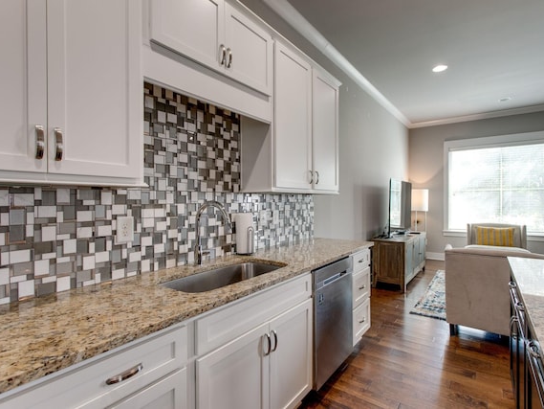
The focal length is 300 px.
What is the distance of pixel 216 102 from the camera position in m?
1.63

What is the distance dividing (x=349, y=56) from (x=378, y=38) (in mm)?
437

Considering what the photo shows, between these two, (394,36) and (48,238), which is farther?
(394,36)

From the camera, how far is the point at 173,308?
1.08 m

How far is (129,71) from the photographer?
1222 mm

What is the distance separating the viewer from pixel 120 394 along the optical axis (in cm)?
89

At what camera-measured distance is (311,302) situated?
5.97ft

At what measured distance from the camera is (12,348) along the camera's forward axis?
797 millimetres

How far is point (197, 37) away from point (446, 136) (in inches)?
241

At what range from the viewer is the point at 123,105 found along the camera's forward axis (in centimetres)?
121

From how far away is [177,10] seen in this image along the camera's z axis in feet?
4.64

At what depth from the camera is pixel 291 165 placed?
7.28 feet

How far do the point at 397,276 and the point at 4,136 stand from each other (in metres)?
4.28

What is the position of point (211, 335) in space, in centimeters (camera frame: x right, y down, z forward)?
(-23, 51, 119)

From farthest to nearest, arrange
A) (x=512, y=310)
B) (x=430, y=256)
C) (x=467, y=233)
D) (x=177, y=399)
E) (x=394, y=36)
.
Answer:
(x=430, y=256) → (x=467, y=233) → (x=394, y=36) → (x=512, y=310) → (x=177, y=399)

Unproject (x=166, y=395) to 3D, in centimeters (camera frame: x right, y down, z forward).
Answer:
(-35, 64, 102)

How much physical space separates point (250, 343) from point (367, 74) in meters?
3.69

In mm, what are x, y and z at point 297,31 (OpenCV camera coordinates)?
(251, -1662, 2904)

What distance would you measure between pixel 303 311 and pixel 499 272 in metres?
1.89

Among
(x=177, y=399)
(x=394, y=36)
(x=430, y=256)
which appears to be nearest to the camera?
(x=177, y=399)

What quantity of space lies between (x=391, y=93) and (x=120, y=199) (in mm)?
4378

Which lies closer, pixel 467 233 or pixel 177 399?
pixel 177 399

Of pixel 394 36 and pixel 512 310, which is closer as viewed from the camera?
pixel 512 310
